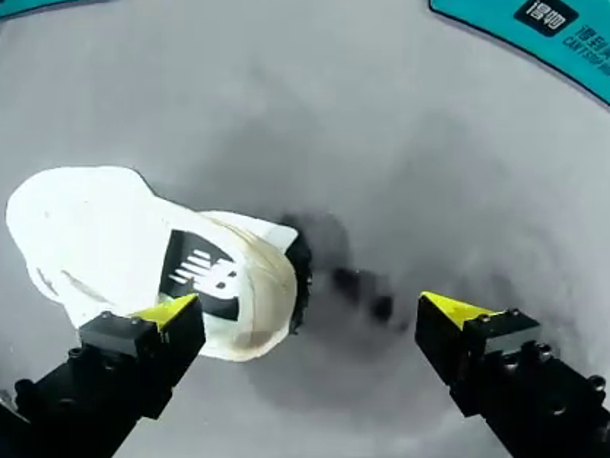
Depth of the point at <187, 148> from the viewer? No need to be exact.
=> 0.25m.
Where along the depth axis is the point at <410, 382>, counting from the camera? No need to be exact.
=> 0.26m.
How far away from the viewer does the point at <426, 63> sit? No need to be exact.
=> 0.25m.
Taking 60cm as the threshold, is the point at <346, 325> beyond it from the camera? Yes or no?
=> No.
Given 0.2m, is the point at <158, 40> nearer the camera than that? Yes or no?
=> No.
